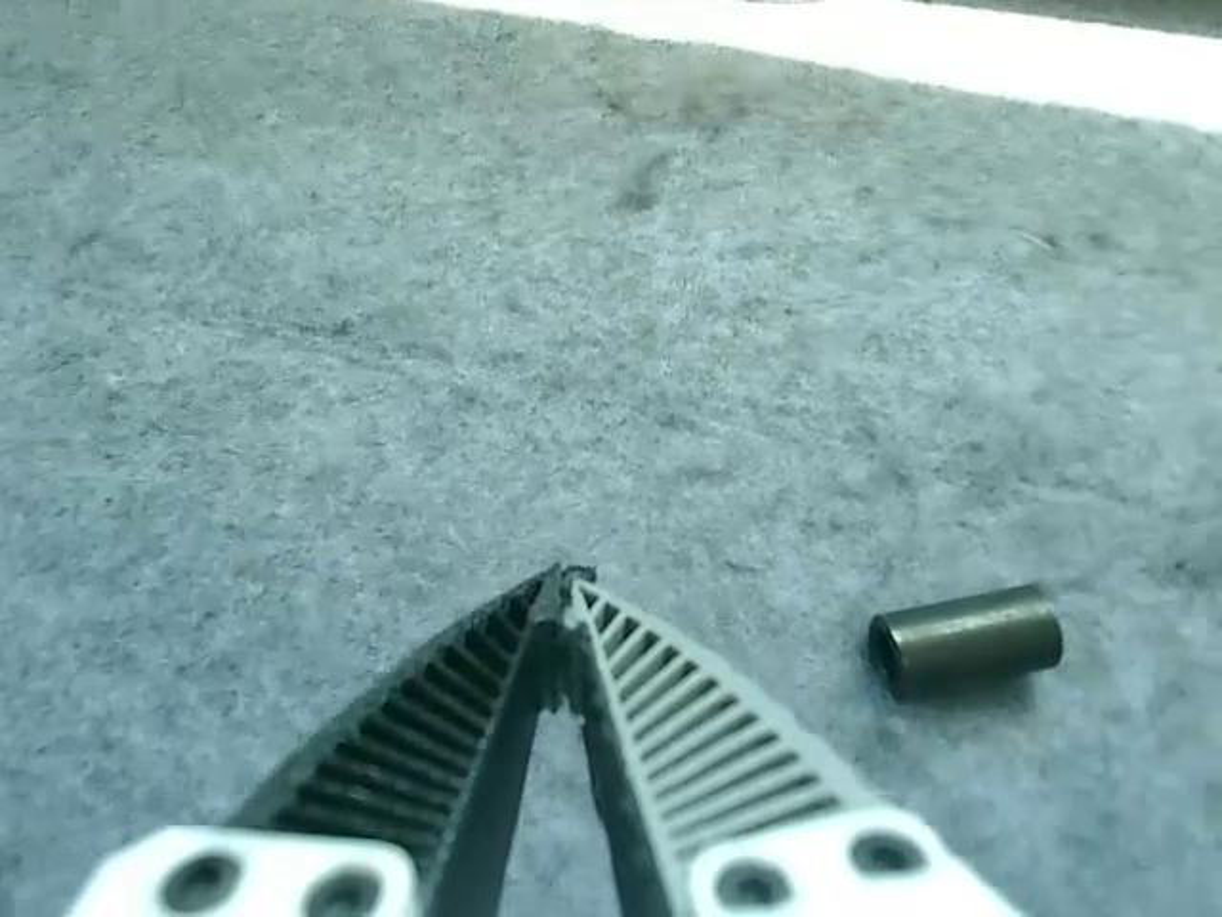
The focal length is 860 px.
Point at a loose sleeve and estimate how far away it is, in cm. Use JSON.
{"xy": [967, 640], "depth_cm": 17.3}
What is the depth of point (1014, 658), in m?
0.17
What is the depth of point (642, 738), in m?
0.10
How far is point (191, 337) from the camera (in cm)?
23.4
